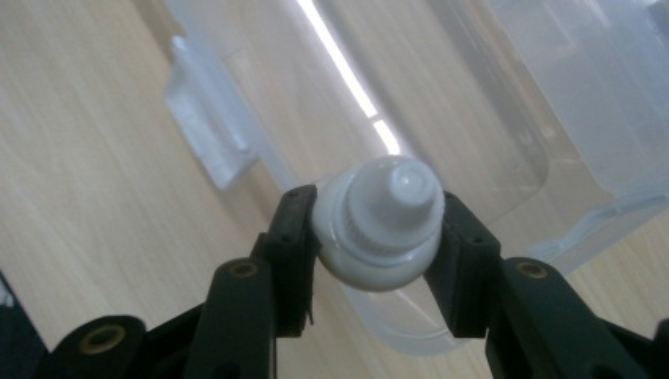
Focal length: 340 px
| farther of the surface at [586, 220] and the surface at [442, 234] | the surface at [586, 220] |
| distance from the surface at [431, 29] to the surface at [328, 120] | 10.8cm |
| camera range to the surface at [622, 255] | 27.1cm |
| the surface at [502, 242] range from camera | 26.5cm |
